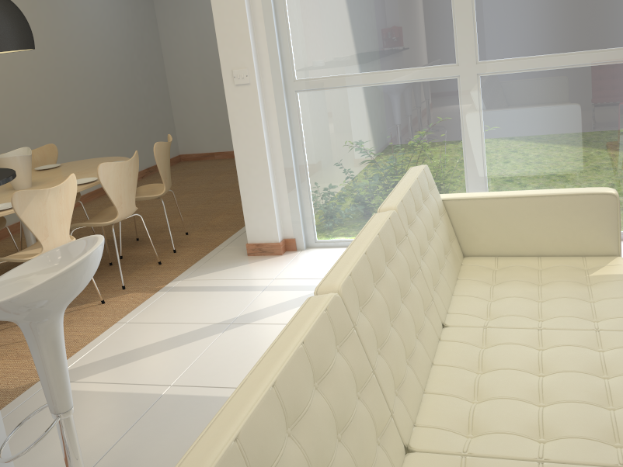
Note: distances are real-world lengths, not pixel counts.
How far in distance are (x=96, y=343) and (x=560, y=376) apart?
2.77 meters

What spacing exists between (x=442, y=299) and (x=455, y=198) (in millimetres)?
703

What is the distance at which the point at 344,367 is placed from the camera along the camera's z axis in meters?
1.72

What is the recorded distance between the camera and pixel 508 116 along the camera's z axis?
452 cm

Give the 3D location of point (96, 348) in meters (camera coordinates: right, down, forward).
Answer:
(-1.21, 0.65, 4.00)

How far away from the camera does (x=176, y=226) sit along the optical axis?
642 centimetres

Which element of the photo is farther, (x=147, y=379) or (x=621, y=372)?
(x=147, y=379)

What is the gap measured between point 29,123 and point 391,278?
5.96 m

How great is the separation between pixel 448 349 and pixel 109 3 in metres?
7.43

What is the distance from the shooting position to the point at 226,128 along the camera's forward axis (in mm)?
9635

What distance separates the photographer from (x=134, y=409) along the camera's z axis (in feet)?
10.8

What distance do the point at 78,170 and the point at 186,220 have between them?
1240 millimetres

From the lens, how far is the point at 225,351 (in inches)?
147

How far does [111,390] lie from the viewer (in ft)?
11.4

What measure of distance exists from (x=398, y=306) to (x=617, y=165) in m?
2.86

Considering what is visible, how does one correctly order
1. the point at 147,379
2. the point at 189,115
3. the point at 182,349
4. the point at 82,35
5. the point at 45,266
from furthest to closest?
the point at 189,115, the point at 82,35, the point at 182,349, the point at 147,379, the point at 45,266

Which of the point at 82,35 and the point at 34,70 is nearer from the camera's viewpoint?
the point at 34,70

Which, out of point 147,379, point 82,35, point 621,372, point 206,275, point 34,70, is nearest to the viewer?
point 621,372

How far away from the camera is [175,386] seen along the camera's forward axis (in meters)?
3.43

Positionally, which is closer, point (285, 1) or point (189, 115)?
point (285, 1)

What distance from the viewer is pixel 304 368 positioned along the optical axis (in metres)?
1.54

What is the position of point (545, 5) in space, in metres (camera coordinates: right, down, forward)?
(1.49, -1.46, 4.23)

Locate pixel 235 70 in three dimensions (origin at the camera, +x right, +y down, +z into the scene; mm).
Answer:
(-538, -1155, 4847)
